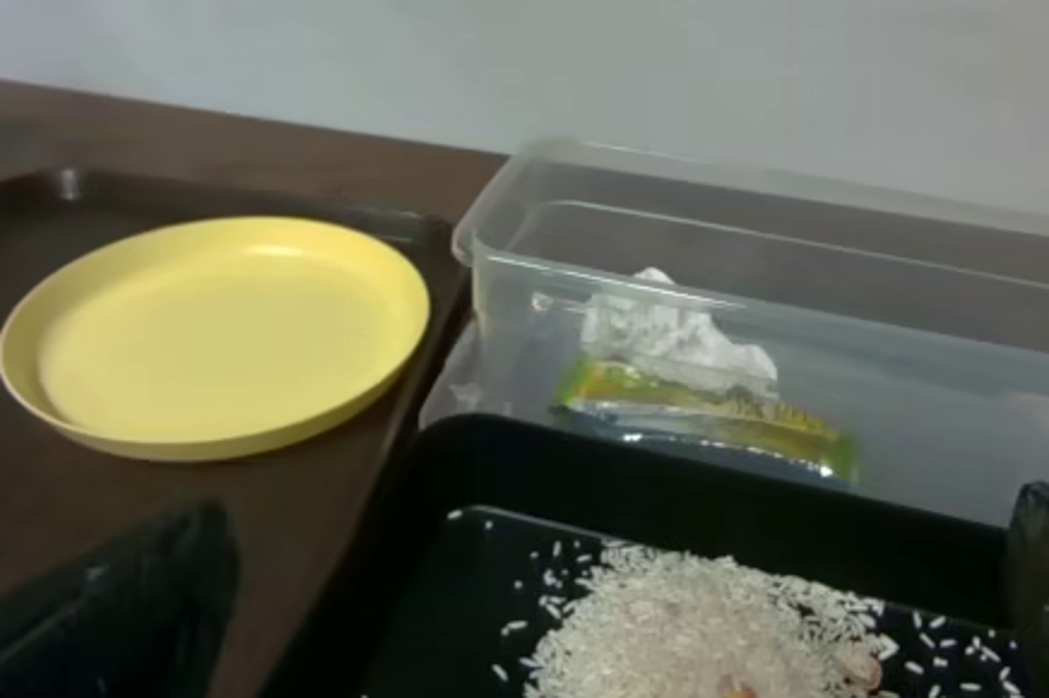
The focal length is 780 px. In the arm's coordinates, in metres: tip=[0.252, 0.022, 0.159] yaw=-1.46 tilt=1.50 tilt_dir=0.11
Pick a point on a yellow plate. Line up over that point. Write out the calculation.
Yellow plate: pixel (222, 333)
Where the gripper would land: below the picture
Gap right in the picture ≈ -0.177 m
Gap up in the picture ≈ 0.250 m
Picture right, in the arm's axes = (cos(yaw), sin(yaw)) = (cos(-1.46), sin(-1.46)) = (0.111, -0.994)
Picture up, in the arm's axes = (-sin(yaw), cos(yaw)) = (0.994, 0.111)
Move = gap right × picture right + gap up × picture up = -0.177 × (0.111, -0.994) + 0.250 × (0.994, 0.111) = (0.229, 0.204) m
Goal = tip + move = (0.252, 0.022) + (0.229, 0.204) = (0.481, 0.226) m
Length of the move = √(0.229² + 0.204²) = 0.307 m
Lined up to begin with (within 0.02 m)? 0.307 ≥ 0.02, so no
